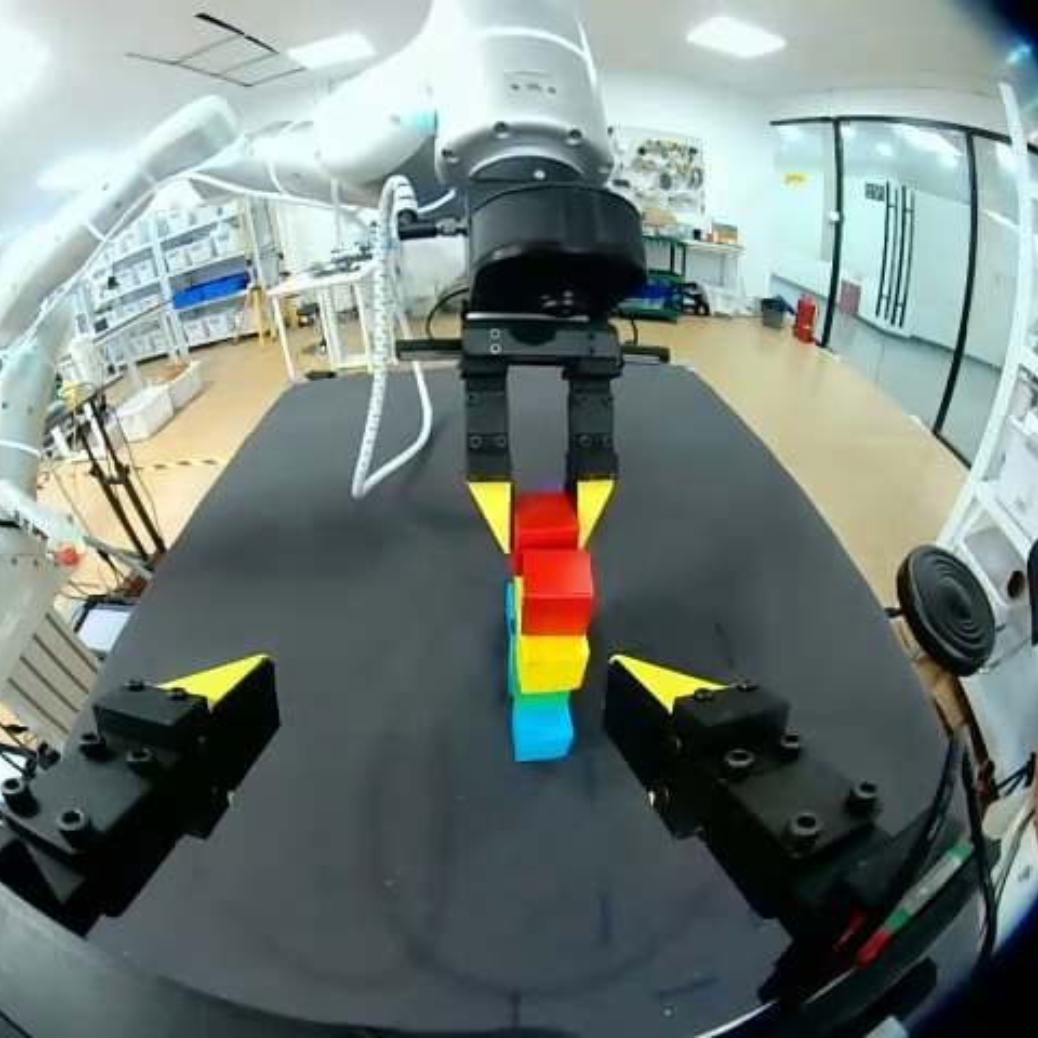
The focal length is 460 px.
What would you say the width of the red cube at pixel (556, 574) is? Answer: 3.0 centimeters
